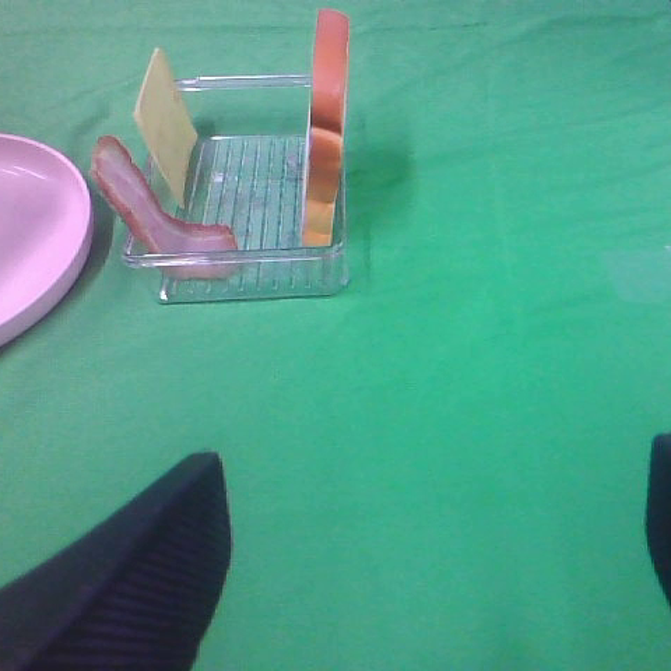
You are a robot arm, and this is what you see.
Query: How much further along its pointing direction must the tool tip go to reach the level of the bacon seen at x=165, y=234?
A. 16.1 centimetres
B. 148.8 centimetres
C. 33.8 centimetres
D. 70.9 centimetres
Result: C.
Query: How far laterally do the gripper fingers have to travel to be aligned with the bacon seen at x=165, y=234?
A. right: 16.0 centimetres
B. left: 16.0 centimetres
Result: B.
